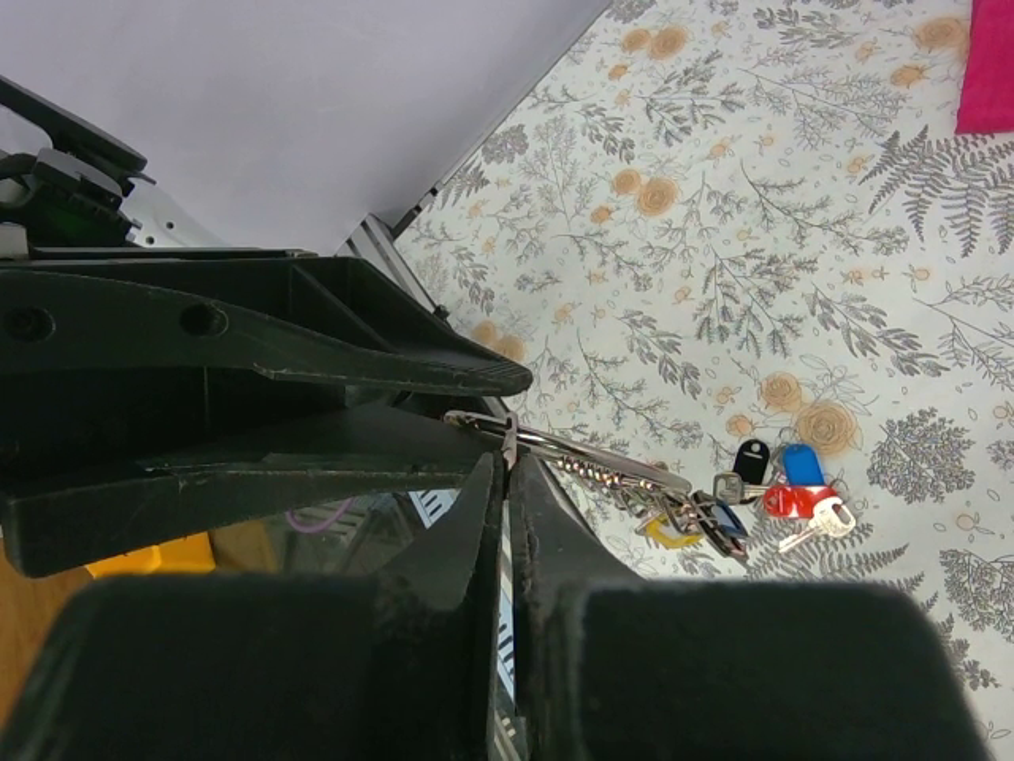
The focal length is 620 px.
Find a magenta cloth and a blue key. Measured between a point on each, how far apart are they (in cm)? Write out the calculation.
Magenta cloth: pixel (987, 94), depth ≈ 43.0 cm
Blue key: pixel (800, 463), depth ≈ 42.9 cm
Gap in the image plane ≈ 29.0 cm
Depth gap = 43.0 - 42.9 = 0.1 cm
Distance = √(gap in the image plane² + depth gap²) = √(29.0² + 0.1²) = 29.0 cm
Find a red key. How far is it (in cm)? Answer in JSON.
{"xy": [783, 500], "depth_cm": 42.9}
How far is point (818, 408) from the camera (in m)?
0.438
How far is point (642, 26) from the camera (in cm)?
65.1
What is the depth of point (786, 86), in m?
0.534
